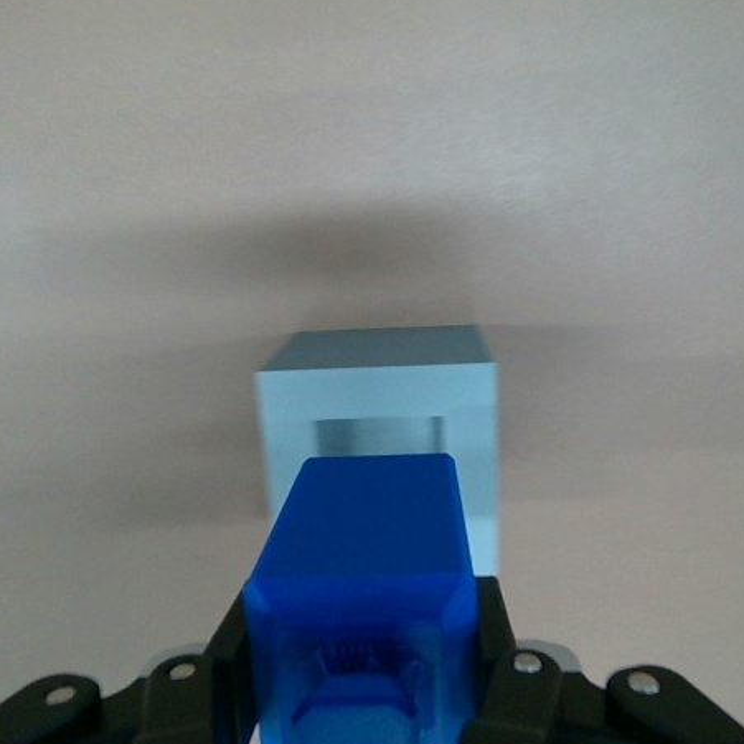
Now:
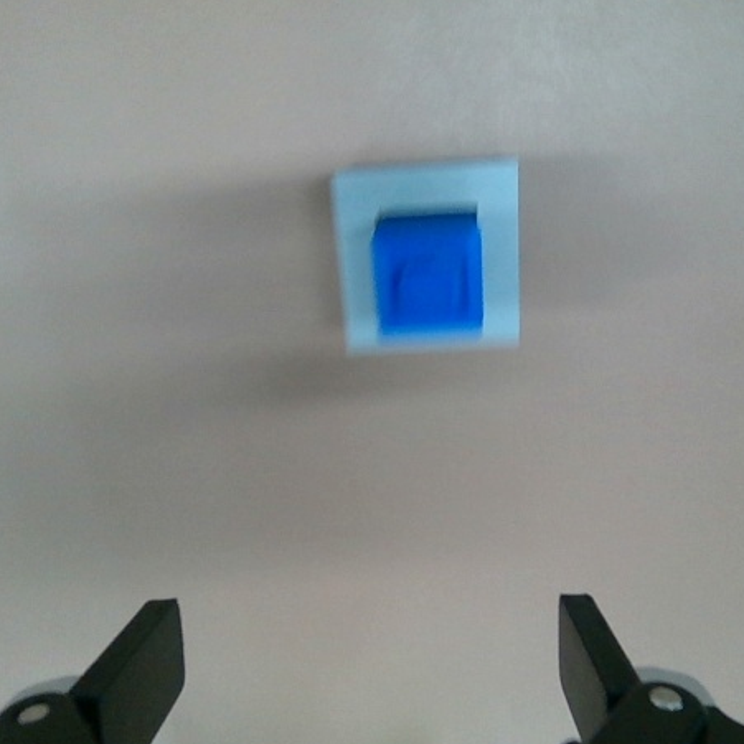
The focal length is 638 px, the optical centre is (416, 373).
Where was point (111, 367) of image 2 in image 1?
[5, 548]
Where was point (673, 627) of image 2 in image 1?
out of view
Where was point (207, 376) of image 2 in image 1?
[121, 562]
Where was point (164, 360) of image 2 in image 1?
[69, 542]
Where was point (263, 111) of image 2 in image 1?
[194, 262]
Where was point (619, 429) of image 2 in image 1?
[617, 631]
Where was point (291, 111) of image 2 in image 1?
[227, 263]
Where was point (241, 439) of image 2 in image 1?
[162, 635]
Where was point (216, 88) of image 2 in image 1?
[140, 235]
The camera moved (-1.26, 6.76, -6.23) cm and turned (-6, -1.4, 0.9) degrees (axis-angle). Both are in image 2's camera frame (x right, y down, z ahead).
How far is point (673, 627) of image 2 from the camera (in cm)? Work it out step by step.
Same point in image 1: out of view, so can't triangulate
Depth ≈ 48.1 cm
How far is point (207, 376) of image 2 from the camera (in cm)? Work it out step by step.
Same point in image 1: (121, 562)
Lens distortion: small
Without the rotation = (121, 562) rotated by (6, 1.4, -0.9) degrees = (149, 494)
Shift in y = 494 − 376 = 118 px
Pixels from centre = 494 − 373 = 121 px
Depth = (focal length × move down − pixels from centre × move ahead) / shift = (638 × 6.76 − 121 × (-6.23)) / 118 = (4312.88 − (-753.83)) / 118 = 5066.71 / 118 = 42.9 cm
